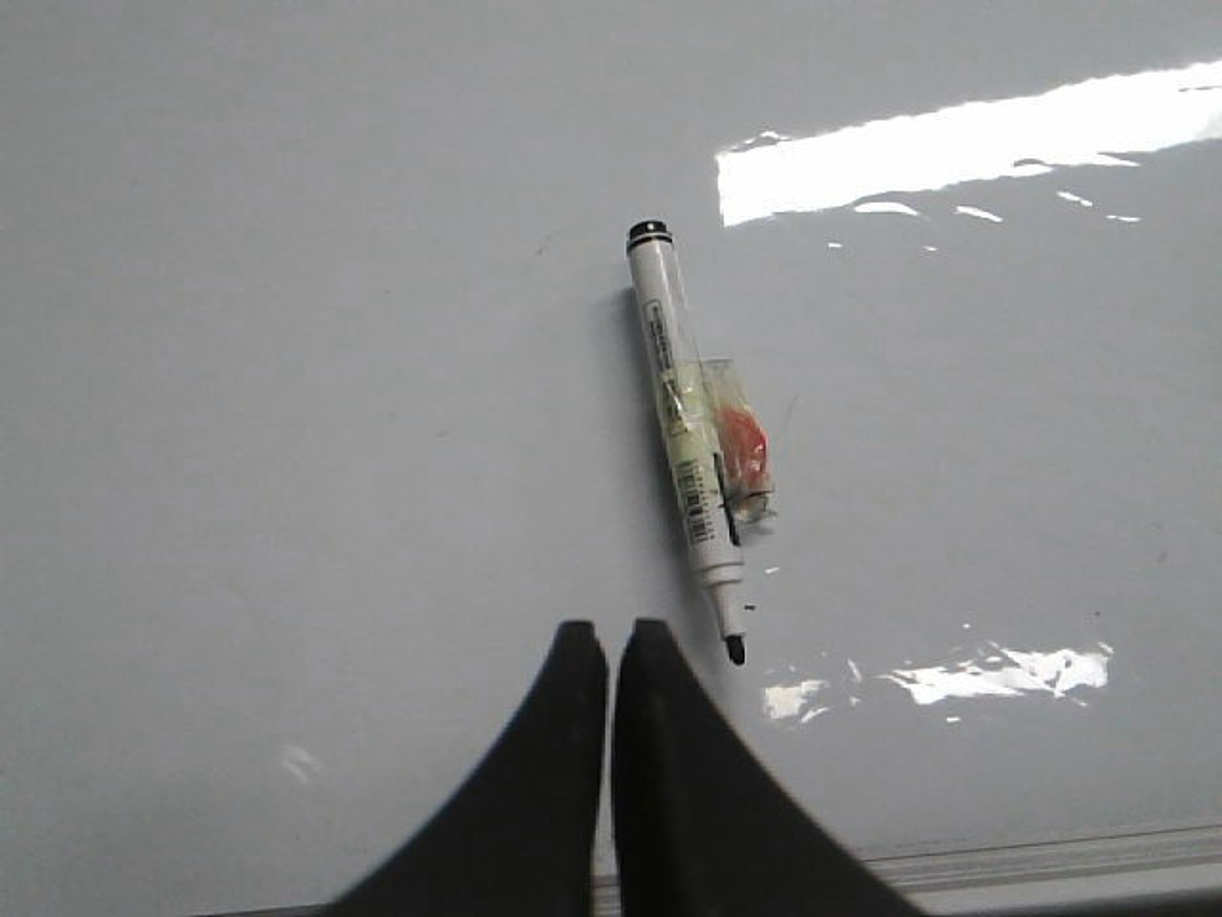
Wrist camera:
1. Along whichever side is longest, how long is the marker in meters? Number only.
0.134
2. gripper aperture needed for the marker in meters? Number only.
0.016
